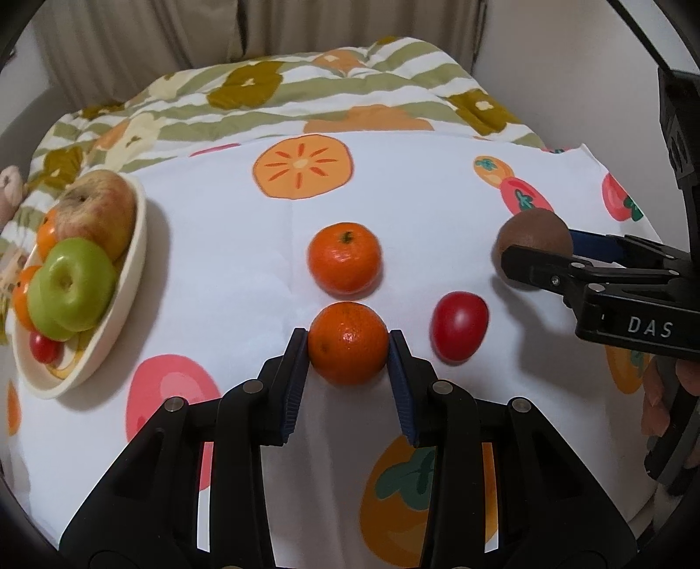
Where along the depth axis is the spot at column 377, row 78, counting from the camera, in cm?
The spot at column 377, row 78 lies at roughly 58.6 cm from the camera.
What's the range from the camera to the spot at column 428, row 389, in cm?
From the lens, the spot at column 428, row 389 is about 7.7 cm away.
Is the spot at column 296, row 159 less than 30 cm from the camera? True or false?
true
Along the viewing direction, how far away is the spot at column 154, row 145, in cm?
The range from the camera to the spot at column 154, row 145 is 52.1 cm.
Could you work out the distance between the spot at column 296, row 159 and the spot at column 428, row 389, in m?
The vector from the spot at column 296, row 159 to the spot at column 428, row 389 has a length of 0.195 m.
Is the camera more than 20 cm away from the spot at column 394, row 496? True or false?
false
